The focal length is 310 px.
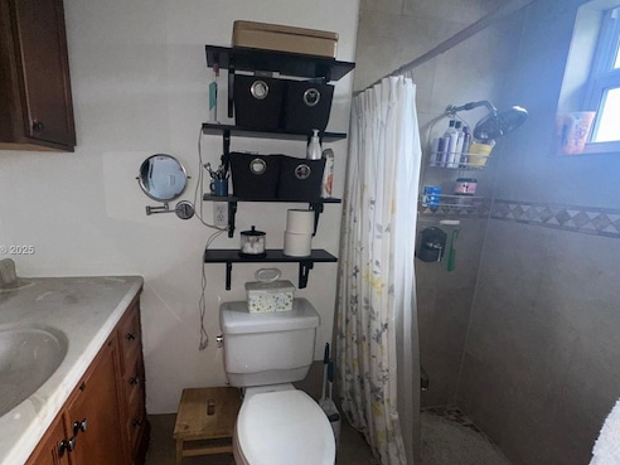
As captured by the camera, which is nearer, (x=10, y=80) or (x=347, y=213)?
(x=10, y=80)

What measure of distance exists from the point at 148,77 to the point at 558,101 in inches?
73.6

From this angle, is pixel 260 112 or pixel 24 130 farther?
pixel 260 112

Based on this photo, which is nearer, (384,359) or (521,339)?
(384,359)

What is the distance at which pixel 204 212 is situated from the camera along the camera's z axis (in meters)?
1.47

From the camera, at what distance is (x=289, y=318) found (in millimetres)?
1417

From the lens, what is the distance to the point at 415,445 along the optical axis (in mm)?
1376

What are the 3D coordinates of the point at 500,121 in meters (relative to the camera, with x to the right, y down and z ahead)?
(0.88, -0.52, 1.62)

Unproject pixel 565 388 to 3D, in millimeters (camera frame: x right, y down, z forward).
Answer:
(1099, 691, 1459)

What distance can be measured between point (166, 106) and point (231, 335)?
3.49 ft

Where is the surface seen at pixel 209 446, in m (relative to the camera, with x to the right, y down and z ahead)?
(-0.48, 1.02, 1.37)

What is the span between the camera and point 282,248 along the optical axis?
1.61 meters

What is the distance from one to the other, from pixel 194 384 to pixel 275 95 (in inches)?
59.2

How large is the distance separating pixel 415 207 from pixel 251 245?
28.4 inches

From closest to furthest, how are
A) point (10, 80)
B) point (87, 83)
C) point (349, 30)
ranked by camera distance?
point (10, 80)
point (87, 83)
point (349, 30)

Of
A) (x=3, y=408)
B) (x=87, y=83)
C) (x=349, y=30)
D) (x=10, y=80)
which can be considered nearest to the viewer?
(x=3, y=408)

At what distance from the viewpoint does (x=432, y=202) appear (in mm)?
1739

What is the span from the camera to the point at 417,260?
182 centimetres

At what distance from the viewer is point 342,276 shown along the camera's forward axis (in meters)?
1.69

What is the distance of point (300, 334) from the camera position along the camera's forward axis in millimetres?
1433

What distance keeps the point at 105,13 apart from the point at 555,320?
237 cm

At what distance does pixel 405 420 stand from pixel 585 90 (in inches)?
66.5

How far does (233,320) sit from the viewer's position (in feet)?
4.41
